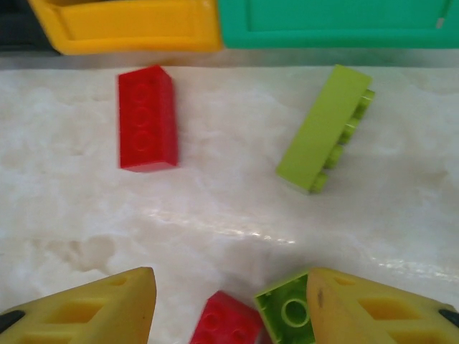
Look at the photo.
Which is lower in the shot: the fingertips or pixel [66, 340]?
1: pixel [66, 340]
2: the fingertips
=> 1
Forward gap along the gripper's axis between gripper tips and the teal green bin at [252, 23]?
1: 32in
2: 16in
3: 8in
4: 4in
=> 4
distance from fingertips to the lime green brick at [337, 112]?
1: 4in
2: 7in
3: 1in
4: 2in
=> 1
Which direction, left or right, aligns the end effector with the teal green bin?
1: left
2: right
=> 2
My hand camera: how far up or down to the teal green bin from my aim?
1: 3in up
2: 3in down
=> 1
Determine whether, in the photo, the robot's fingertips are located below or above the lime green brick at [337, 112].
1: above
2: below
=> 2
